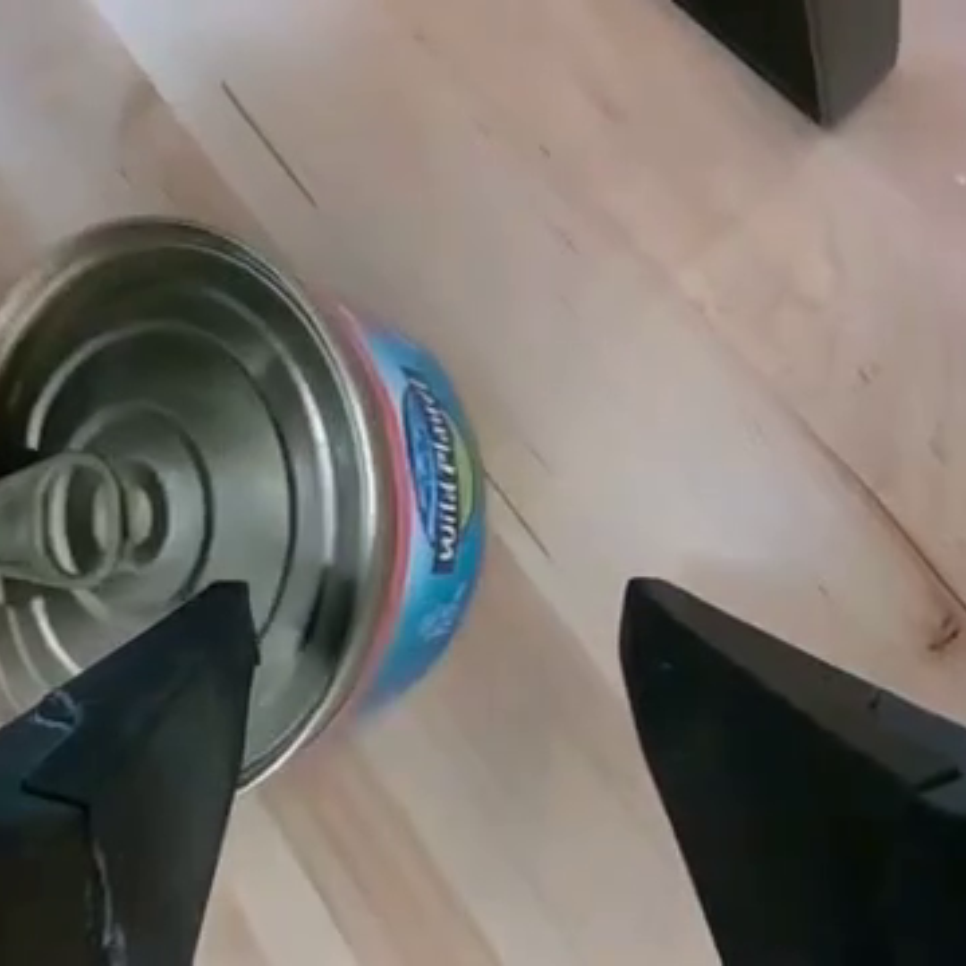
1. How far is the tin at pixel (266,419) from where the picture was taken? In inches, please.
4.4
2. Looking at the wrist feed, should the fingers be moved up or down to point at the tin at pixel (266,419)?
up
3. what's the side-to-side gap from the fingers to the tin at pixel (266,419)
In inches, please. Count right as positive.
-0.9
